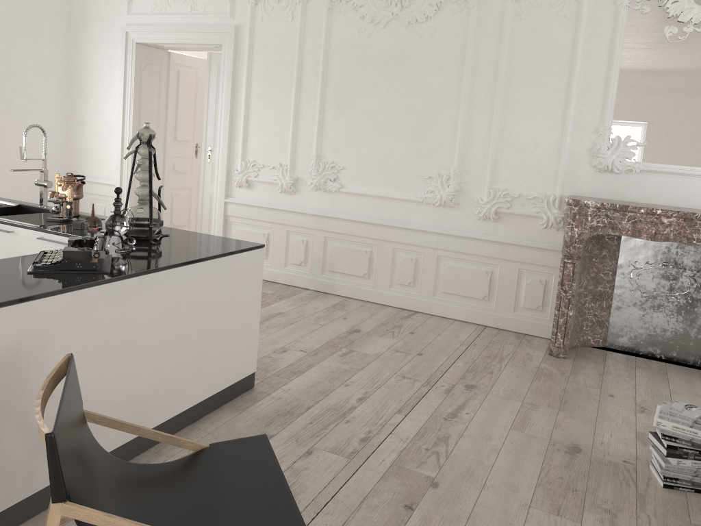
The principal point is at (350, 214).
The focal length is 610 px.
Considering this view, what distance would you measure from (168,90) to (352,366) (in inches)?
187

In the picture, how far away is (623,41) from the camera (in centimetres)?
476

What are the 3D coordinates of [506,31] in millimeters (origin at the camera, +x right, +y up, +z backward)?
(1317, 1538, -5096)

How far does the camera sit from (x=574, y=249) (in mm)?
4590

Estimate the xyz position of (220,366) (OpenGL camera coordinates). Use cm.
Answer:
(-72, -83, -332)

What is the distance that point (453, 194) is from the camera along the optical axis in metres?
5.38

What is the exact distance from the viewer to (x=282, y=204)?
619 centimetres

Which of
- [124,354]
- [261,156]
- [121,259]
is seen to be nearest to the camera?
[124,354]

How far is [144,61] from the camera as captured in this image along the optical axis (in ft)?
23.2

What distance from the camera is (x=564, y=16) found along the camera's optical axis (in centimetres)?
493

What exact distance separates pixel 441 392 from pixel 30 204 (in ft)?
10.3

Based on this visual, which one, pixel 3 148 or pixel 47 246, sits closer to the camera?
pixel 47 246

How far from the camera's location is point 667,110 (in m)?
4.67

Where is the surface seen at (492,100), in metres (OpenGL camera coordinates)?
(1.23, 0.99, -5.22)

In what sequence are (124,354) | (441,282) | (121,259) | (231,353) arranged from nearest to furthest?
(124,354), (121,259), (231,353), (441,282)

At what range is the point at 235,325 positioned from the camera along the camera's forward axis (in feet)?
11.2

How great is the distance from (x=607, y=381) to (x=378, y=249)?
2.30 metres

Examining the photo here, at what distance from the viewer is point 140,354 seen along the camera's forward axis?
274 cm

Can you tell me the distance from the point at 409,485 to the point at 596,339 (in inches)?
115

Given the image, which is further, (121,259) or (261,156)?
(261,156)

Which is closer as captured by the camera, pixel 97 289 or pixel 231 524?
pixel 231 524

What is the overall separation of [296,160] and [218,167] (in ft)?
3.17

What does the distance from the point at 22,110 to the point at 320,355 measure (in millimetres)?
4838
